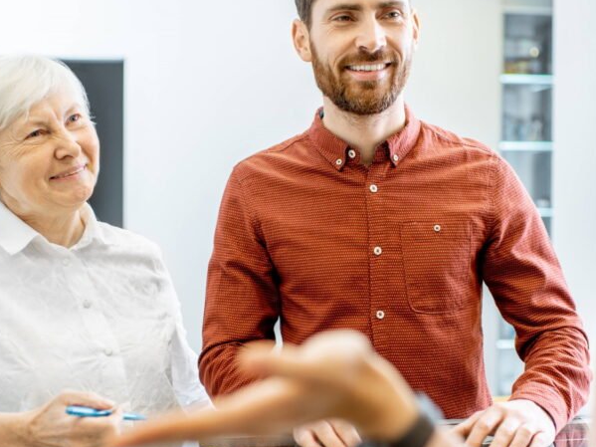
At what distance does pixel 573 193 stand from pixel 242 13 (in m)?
2.51

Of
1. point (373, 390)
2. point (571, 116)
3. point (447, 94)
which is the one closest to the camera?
point (373, 390)

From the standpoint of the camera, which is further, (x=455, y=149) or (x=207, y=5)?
(x=207, y=5)

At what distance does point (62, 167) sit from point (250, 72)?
3784mm

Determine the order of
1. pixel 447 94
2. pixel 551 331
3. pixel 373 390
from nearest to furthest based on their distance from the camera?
1. pixel 373 390
2. pixel 551 331
3. pixel 447 94

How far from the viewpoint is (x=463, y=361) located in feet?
6.22

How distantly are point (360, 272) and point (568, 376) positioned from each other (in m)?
0.48

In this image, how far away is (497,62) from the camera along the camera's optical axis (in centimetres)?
553

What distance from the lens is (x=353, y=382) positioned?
527mm

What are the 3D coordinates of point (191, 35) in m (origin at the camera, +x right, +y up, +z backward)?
(-0.61, 1.09, -5.50)

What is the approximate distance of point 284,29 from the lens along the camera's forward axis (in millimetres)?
5544

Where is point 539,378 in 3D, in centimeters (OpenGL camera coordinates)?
(41, -26, -157)

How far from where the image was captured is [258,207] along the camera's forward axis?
1956 millimetres

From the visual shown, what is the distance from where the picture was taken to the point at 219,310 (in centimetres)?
184

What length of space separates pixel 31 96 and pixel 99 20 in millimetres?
3719

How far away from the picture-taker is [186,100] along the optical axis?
18.0 feet

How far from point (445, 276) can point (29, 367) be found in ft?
2.68

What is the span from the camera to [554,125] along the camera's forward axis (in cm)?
393

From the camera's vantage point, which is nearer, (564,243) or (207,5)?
(564,243)

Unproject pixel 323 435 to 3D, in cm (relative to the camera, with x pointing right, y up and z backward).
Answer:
(4, -29, -128)

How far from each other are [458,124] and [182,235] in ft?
5.66

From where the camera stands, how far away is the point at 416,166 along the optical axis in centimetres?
199

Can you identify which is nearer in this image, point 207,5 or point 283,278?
point 283,278
